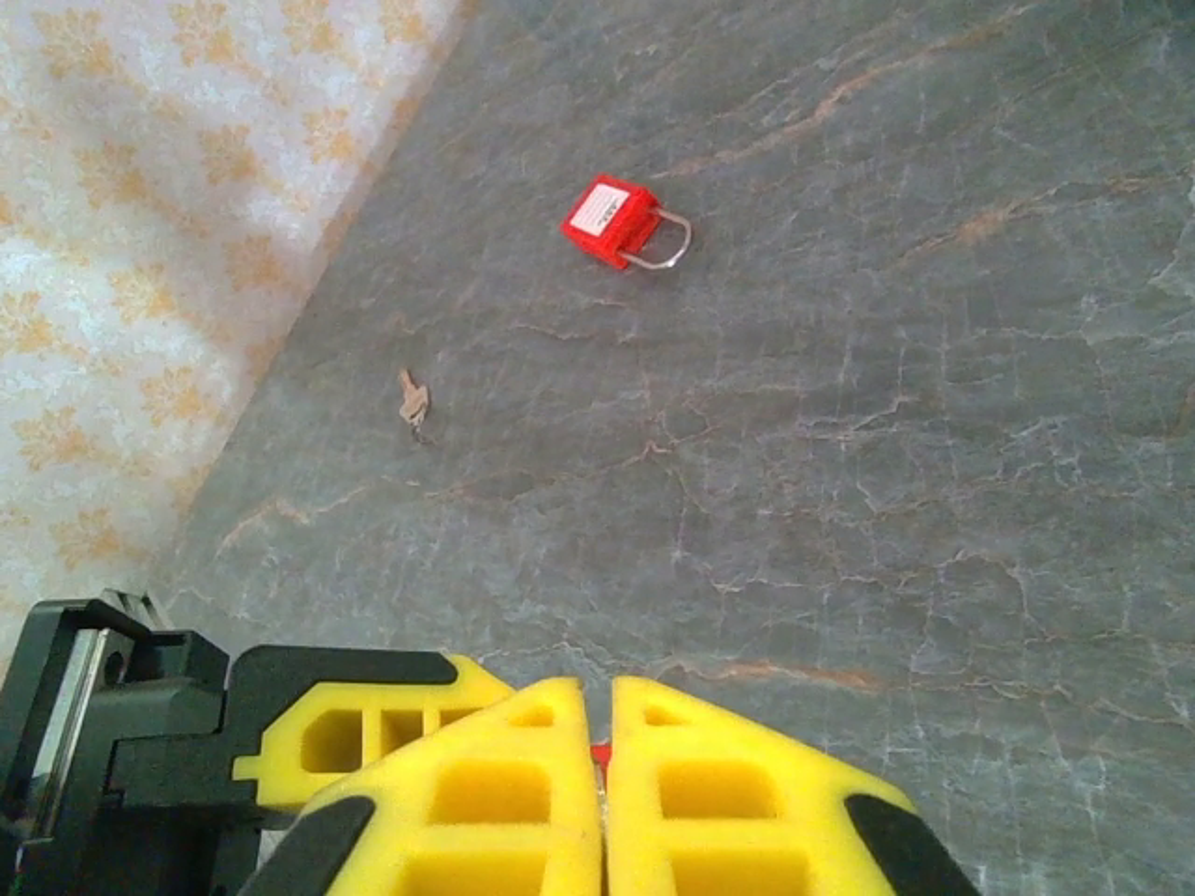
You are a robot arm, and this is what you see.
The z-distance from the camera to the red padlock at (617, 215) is 0.368 meters.
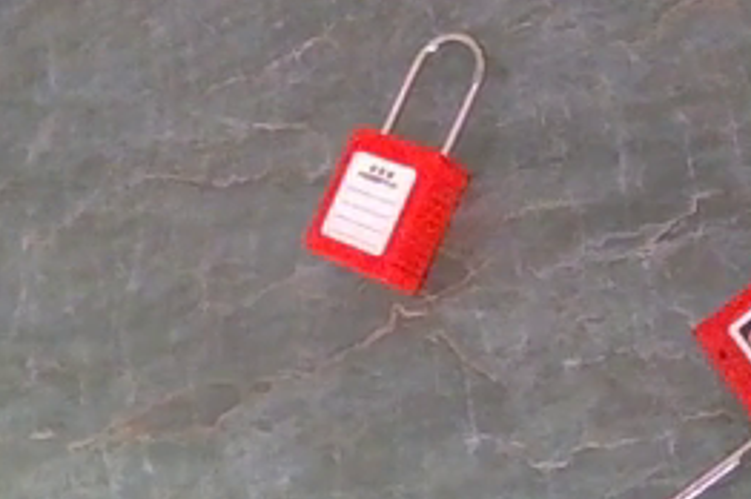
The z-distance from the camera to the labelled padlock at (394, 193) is 0.360 meters.
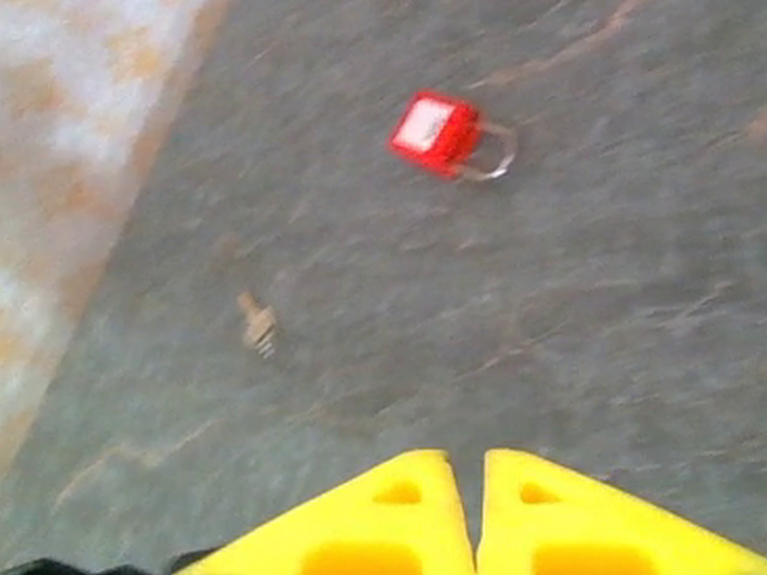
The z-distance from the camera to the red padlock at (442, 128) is 0.443 meters.
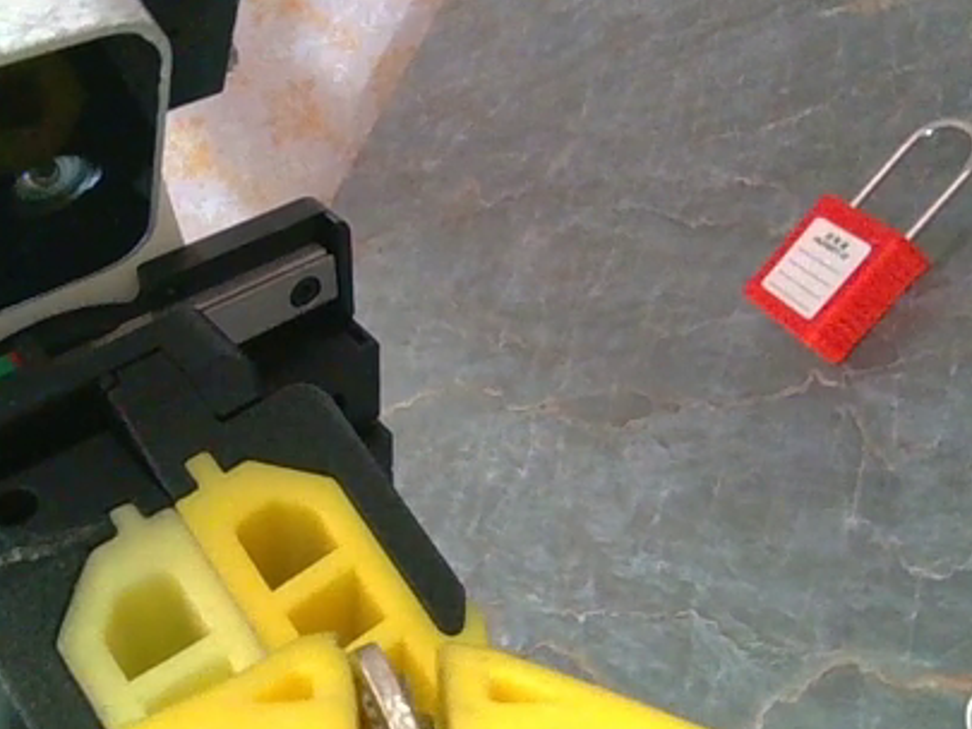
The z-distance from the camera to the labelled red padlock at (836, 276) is 0.305 meters.
